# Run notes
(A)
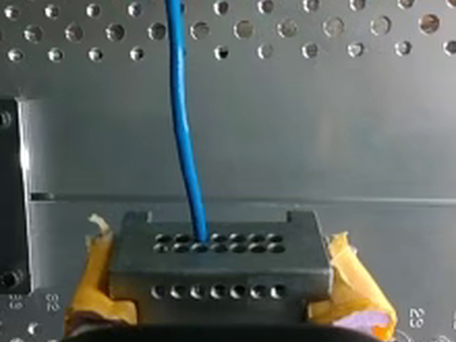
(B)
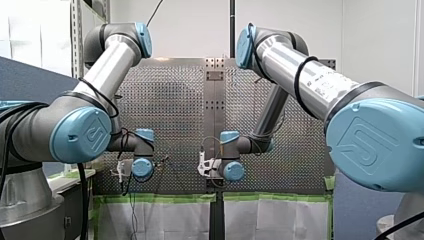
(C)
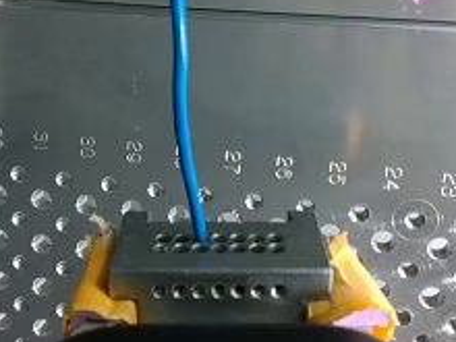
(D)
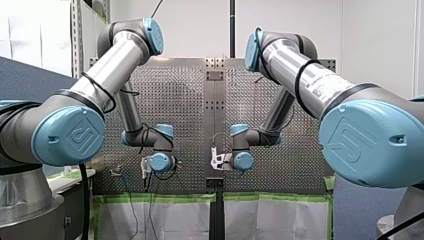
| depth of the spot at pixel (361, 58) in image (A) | 28 cm |
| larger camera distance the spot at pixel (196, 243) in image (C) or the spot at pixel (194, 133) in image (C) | the spot at pixel (194, 133) in image (C) |
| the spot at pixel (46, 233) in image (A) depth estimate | 31 cm |
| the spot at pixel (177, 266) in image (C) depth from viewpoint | 12 cm |
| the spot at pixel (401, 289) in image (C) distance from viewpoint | 24 cm |
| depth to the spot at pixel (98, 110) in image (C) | 25 cm |
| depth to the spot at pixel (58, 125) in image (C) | 25 cm |
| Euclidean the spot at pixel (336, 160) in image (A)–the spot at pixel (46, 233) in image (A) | 15 cm |
